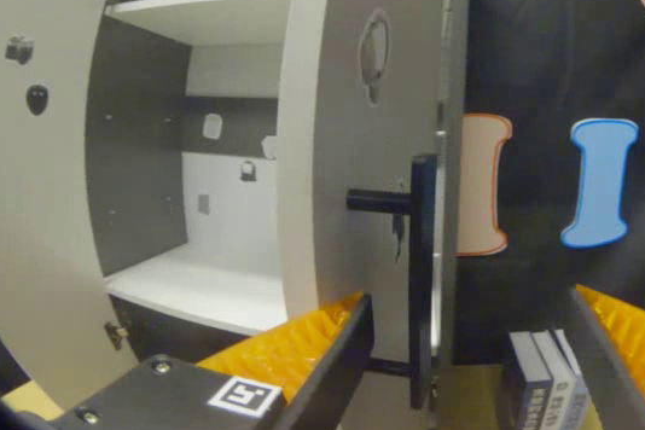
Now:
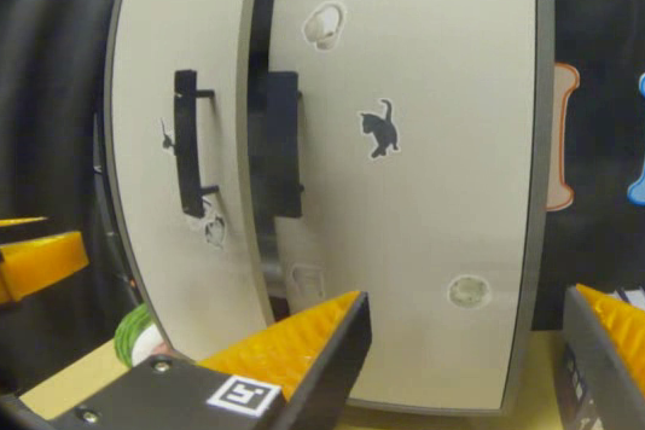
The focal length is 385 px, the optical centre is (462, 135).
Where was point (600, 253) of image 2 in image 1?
[532, 294]
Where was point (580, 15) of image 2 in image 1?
[513, 65]
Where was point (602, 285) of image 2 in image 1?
[539, 325]
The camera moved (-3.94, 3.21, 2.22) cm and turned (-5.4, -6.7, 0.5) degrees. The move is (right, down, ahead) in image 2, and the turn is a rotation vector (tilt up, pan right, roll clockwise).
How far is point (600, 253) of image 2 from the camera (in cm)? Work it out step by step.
Match in image 1: (532, 294)
Lens distortion: too large to triangulate
Estimated depth ≈ 72.0 cm
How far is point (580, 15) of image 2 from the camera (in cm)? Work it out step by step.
Match in image 1: (513, 65)
Lens distortion: too large to triangulate
Estimated depth ≈ 64.1 cm
